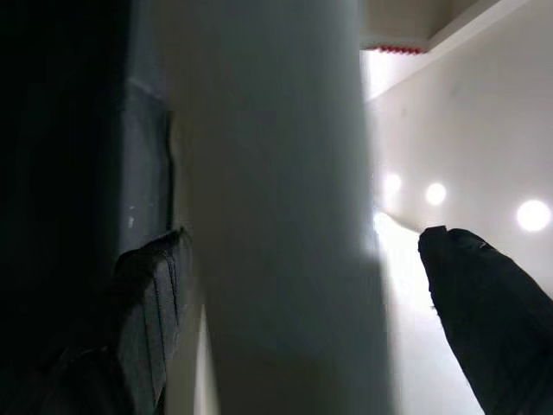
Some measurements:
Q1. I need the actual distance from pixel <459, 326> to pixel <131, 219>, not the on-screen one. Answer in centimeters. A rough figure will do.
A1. Approx. 23 cm.

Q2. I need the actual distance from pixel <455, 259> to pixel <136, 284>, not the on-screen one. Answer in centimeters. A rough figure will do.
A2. Approx. 7 cm.

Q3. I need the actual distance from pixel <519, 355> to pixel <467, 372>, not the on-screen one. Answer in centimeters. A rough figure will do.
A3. Approx. 2 cm.

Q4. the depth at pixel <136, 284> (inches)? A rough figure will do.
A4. Approx. 3 in.

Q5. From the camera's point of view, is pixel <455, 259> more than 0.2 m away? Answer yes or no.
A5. No.

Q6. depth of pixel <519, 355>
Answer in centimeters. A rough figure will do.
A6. Approx. 6 cm.

